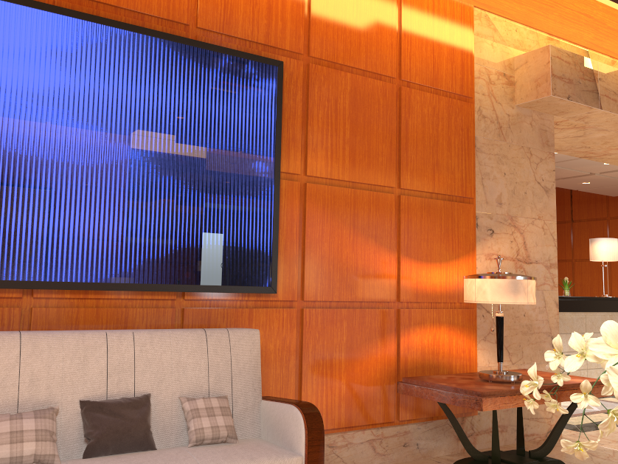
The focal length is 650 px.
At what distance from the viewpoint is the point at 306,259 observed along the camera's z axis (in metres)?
4.16

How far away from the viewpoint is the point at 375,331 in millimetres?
4428

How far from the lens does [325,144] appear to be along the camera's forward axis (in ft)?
14.1

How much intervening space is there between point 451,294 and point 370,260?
31.4 inches

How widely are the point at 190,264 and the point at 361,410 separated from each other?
61.2 inches

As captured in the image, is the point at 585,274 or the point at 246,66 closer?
the point at 246,66

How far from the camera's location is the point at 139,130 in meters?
3.54

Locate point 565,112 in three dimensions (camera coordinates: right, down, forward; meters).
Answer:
(2.23, -1.04, 5.64)

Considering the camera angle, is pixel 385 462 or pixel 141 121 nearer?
pixel 141 121

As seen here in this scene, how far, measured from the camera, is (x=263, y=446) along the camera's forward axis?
3.26 metres

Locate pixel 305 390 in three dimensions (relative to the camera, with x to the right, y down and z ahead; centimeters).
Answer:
(-2, 98, 410)

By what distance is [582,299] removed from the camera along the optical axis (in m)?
8.29

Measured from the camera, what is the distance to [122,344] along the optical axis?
3218 millimetres

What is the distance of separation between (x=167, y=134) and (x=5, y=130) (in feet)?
2.72

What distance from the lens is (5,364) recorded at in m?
2.91

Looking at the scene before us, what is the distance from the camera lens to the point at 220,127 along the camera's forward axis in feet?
12.5

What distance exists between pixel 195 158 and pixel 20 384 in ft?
4.88

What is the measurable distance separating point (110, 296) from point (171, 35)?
149 centimetres

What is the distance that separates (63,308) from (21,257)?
0.34 m

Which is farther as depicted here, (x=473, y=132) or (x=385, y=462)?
(x=473, y=132)

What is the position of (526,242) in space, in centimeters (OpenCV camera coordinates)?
(180, 8, 542)

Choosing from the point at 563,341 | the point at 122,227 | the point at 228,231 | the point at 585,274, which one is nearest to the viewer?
the point at 122,227

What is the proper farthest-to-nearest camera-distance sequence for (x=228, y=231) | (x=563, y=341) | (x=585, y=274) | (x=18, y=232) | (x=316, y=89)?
(x=585, y=274) > (x=563, y=341) > (x=316, y=89) > (x=228, y=231) > (x=18, y=232)
